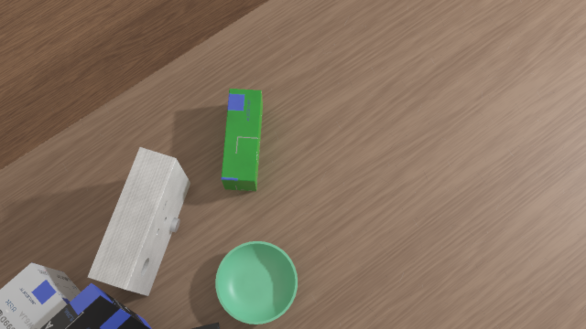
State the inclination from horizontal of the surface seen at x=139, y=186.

0°

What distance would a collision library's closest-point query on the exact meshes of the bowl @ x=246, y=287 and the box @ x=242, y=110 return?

70 mm

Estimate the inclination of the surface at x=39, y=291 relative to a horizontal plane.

0°

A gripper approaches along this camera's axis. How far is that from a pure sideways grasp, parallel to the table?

74°

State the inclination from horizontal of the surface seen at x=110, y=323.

68°

